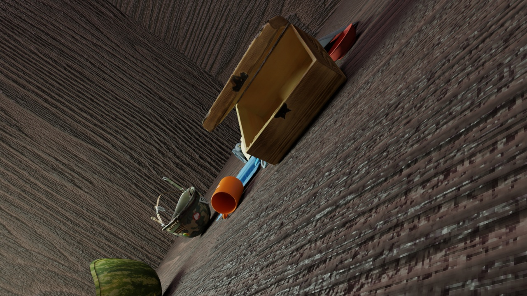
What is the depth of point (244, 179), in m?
1.246
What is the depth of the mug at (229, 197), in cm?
112.9
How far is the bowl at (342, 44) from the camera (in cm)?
108.0
